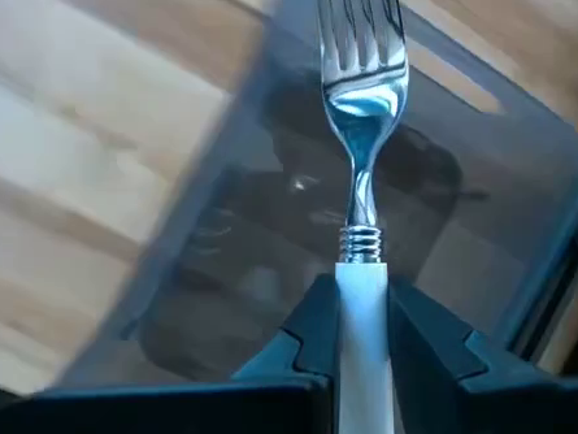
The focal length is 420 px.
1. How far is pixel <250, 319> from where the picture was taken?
roughly 233 millimetres
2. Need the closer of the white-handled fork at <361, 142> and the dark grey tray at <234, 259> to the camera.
the white-handled fork
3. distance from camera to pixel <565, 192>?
roughly 240 millimetres
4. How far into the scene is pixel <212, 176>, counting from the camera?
roughly 224 millimetres
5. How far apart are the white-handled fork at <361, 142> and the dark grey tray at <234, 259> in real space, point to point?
roughly 138 millimetres
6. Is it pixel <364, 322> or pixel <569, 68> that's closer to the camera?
pixel <364, 322>
